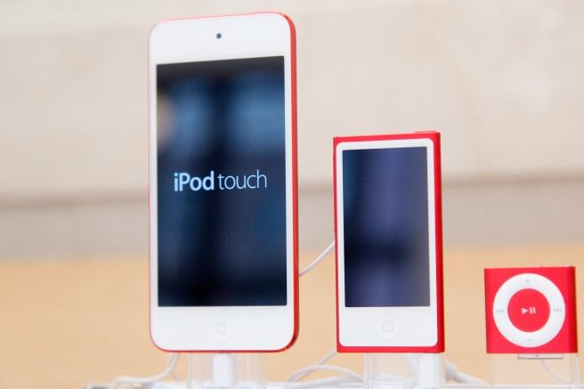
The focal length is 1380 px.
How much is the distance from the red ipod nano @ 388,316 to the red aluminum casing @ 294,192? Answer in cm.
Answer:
Around 5.6 centimeters.
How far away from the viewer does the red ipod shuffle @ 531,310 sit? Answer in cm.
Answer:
Roughly 47.4 centimeters.
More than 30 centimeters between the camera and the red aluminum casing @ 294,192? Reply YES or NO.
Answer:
YES.
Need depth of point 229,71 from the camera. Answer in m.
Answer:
The camera is 0.516 meters from point 229,71.
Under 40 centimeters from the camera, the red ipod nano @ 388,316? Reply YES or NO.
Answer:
NO.
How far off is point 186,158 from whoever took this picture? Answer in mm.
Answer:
Looks like 514 millimeters.
